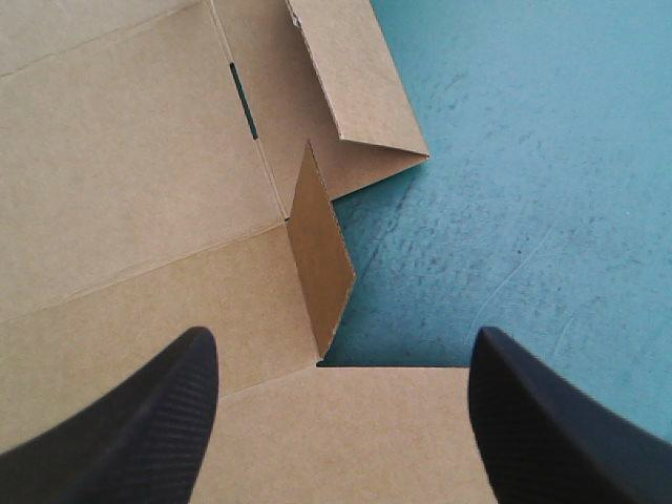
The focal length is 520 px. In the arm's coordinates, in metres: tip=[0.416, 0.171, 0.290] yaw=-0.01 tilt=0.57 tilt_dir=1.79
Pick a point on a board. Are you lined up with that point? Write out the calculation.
Board: at (125, 156)
Where the gripper would land: (382, 342)
Offset right in the picture ≈ -0.179 m
Offset up in the picture ≈ 0.122 m
Picture right, in the arm's axes = (cos(yaw), sin(yaw)) = (cos(-0.01), sin(-0.01)) = (1.000, -0.010)
Picture up, in the arm's axes = (-sin(yaw), cos(yaw)) = (0.010, 1.000)
Move = offset right * picture right + offset up * picture up = -0.179 * (1.000, -0.010) + 0.122 * (0.010, 1.000) = (-0.178, 0.124) m
New position = tip + move = (0.416, 0.171) + (-0.178, 0.124) = (0.238, 0.295) m
Length of the move = sqrt((-0.178)^2 + 0.124^2) = 0.217 m
Lined up (within 0.02 m)? 0.217 >= 0.02, so no
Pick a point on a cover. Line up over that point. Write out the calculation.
Cover: at (370, 89)
Where the gripper would land: (382, 342)
Offset right in the picture ≈ -0.004 m
Offset up in the picture ≈ 0.135 m
Picture right, in the arm's axes = (cos(yaw), sin(yaw)) = (cos(-0.01), sin(-0.01)) = (1.000, -0.010)
Picture up, in the arm's axes = (-sin(yaw), cos(yaw)) = (0.010, 1.000)
Move = offset right * picture right + offset up * picture up = -0.004 * (1.000, -0.010) + 0.135 * (0.010, 1.000) = (-0.003, 0.135) m
New position = tip + move = (0.416, 0.171) + (-0.003, 0.135) = (0.413, 0.306) m
Length of the move = sqrt((-0.003)^2 + 0.135^2) = 0.135 m
Lined up already (within 0.02 m)? 0.135 >= 0.02, so no
